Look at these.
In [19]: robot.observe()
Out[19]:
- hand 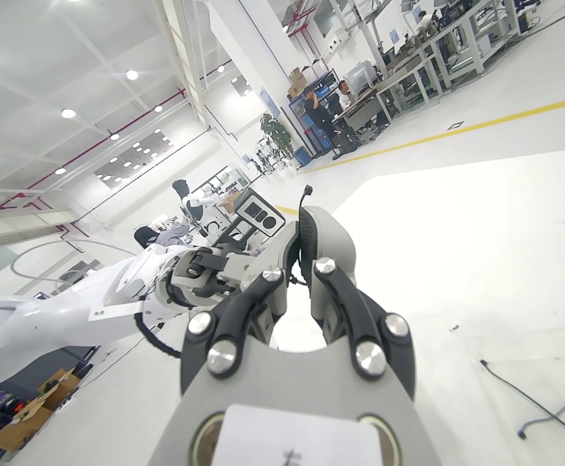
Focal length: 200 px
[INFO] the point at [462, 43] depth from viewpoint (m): 2.886
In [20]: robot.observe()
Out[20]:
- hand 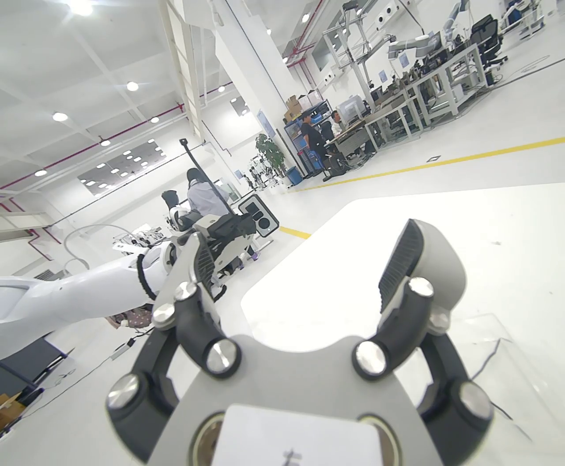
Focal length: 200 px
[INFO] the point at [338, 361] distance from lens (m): 0.061
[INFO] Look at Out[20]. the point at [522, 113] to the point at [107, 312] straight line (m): 3.475
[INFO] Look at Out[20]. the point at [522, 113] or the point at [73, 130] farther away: point at [73, 130]
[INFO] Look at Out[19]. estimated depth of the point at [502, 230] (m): 0.298
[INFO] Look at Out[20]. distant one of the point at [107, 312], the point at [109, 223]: point at [109, 223]
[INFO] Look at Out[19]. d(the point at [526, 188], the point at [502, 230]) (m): 0.100
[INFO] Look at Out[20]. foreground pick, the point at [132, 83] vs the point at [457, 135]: point at [457, 135]
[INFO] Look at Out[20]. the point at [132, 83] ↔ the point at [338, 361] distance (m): 6.938
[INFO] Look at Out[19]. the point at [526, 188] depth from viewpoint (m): 0.326
